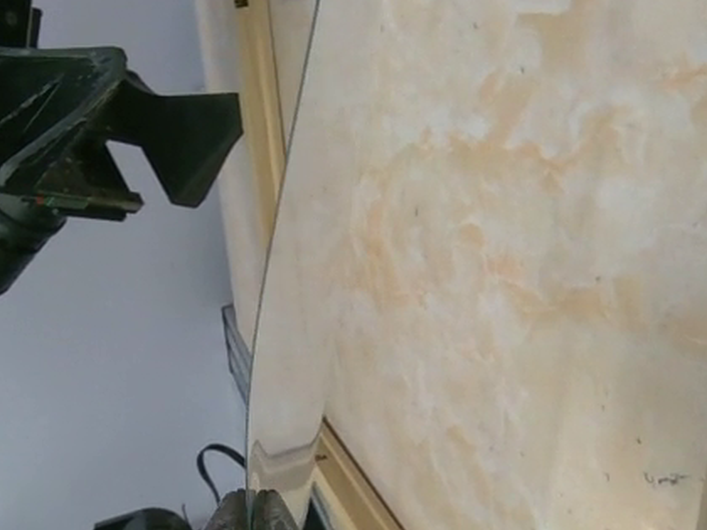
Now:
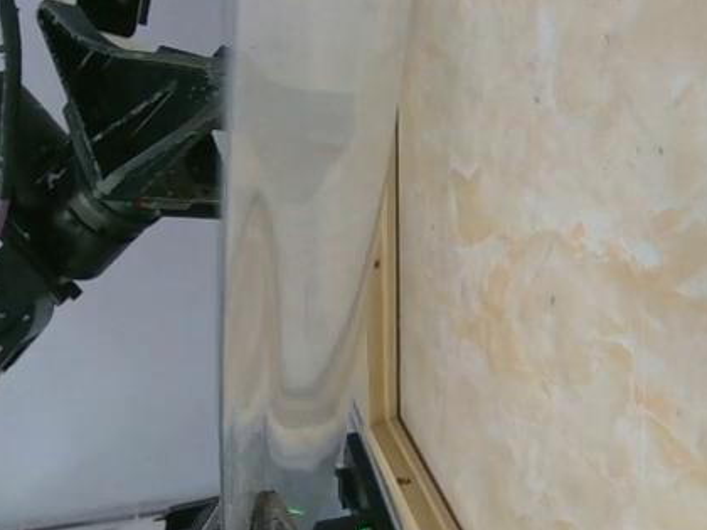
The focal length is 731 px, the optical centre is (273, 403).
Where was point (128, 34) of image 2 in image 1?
[19, 46]
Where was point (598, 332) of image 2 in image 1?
[453, 221]
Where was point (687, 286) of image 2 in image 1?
[511, 140]
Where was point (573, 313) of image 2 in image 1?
[433, 215]
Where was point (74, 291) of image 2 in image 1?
out of view
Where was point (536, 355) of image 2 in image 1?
[410, 272]
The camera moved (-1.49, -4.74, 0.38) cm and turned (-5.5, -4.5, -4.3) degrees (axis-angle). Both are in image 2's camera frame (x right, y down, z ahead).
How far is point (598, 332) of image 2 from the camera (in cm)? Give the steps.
Match in image 1: (453, 221)
Lens distortion: small
With the camera's turn undone = (453, 221) rotated by (5.5, 4.5, 4.3) degrees = (538, 156)
Disparity in y = 156 - 332 = -176 px
Pixels from centre = 156 - 403 = -247 px
Depth = (focal length × move down - pixels from centre × move ahead) / disparity = (731 × (-4.74) - (-247) × 0.38) / (-176) = (-3464.94 - (-93.86)) / (-176) = -3371.08 / (-176) = 19.2 cm
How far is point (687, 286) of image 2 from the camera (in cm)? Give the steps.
Match in image 1: (511, 140)
Lens distortion: small
With the camera's turn undone = (511, 140) rotated by (5.5, 4.5, 4.3) degrees = (611, 70)
Disparity in y = 70 - 286 = -216 px
Pixels from centre = 70 - 403 = -333 px
Depth = (focal length × move down - pixels from centre × move ahead) / disparity = (731 × (-4.74) - (-333) × 0.38) / (-216) = (-3464.94 - (-126.54)) / (-216) = -3338.4 / (-216) = 15.5 cm
